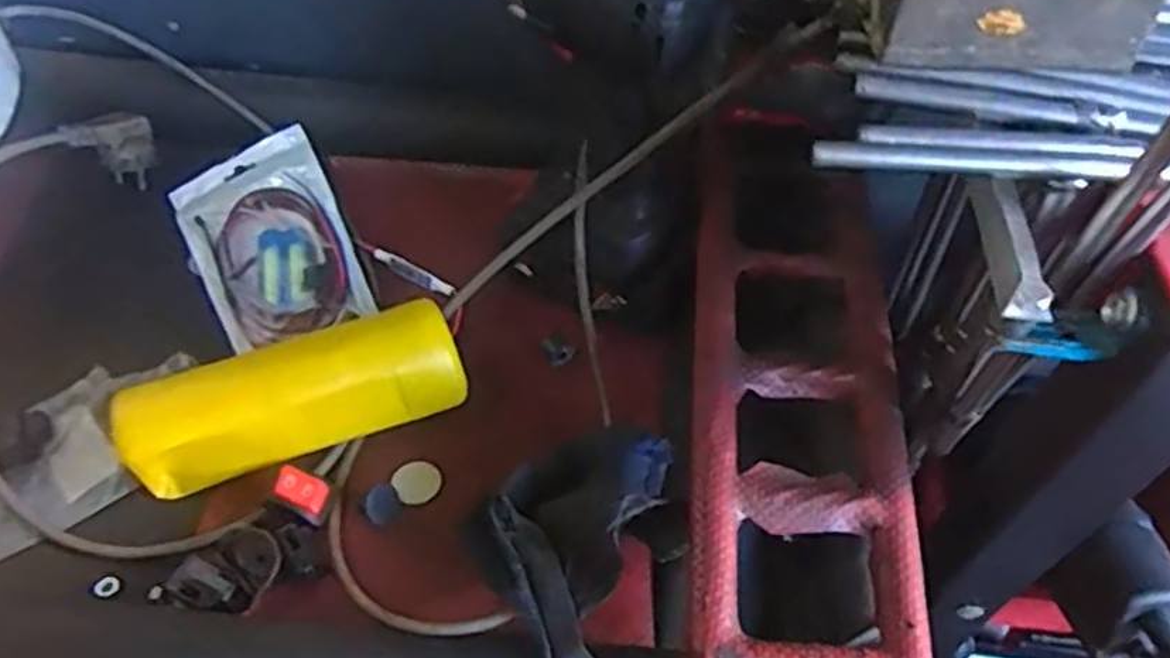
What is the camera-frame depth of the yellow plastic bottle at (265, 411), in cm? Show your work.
Edge pixels: (117, 454), (458, 350)
Actual size across the view ≈ 19.0 cm
Size in the image = √((458 - 117)² + (454 - 350)²) = 357 px
Focal length ≈ 870 px
Depth = focal length × actual size / size in the image = 870 × 19.0 / 357 = 46.3 cm
